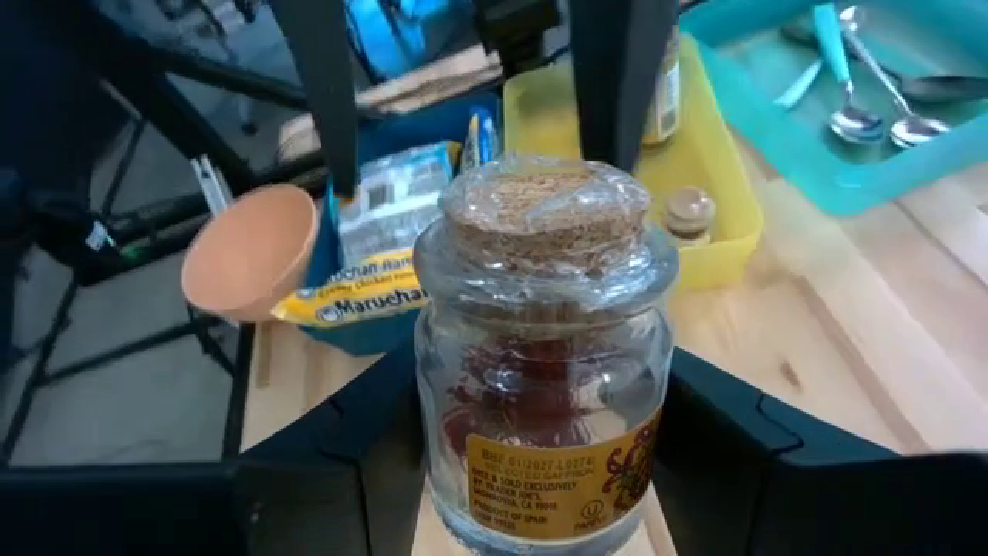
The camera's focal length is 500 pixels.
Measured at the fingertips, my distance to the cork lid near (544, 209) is 5.2 centimeters.
